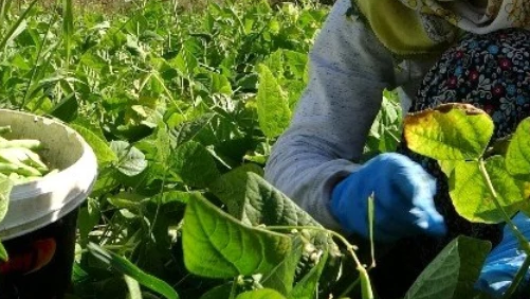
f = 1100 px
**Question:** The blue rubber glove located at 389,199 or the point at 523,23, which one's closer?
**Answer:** the blue rubber glove located at 389,199

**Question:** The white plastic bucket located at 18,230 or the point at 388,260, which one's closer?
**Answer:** the white plastic bucket located at 18,230

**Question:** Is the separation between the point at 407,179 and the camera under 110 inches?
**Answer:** yes

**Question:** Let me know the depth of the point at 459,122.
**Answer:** 74.0 centimeters

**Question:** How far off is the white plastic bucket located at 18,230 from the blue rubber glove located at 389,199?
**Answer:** 43.6 centimeters

